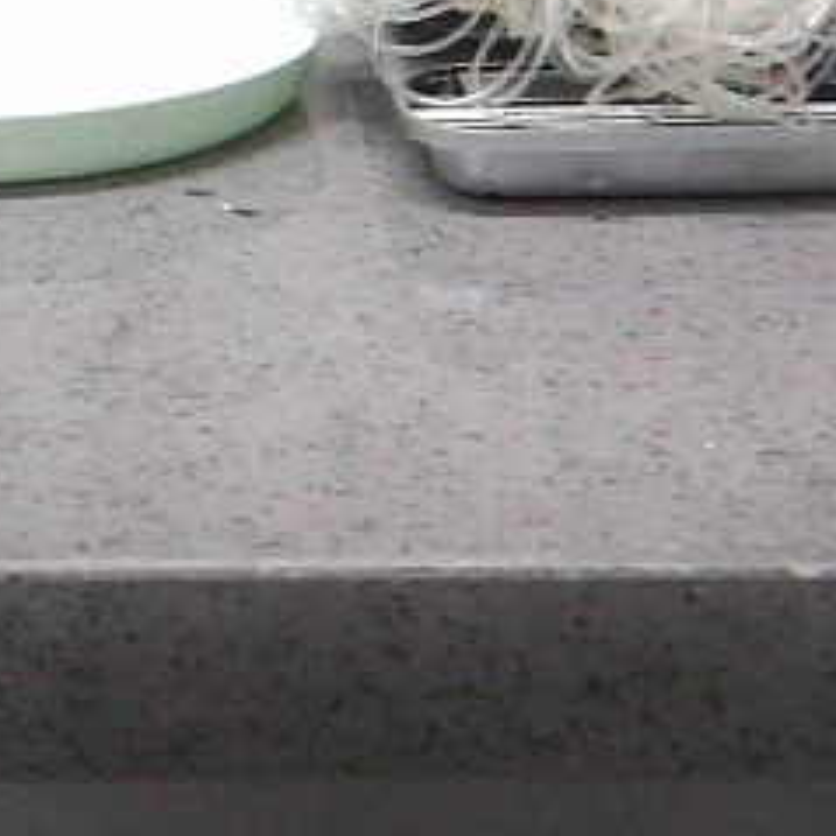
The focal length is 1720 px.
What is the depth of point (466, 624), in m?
0.262
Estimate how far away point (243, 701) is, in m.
0.268
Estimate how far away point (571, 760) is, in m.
0.273
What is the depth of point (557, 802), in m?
0.299
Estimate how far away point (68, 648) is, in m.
0.264
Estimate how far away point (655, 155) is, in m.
0.384
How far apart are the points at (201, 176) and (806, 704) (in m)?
0.212
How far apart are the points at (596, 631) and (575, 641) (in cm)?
0.4
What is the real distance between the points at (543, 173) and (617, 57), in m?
0.032
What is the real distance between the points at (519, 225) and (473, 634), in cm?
15.2
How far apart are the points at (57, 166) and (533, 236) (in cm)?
11.2
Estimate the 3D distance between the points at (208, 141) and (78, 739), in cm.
19.3
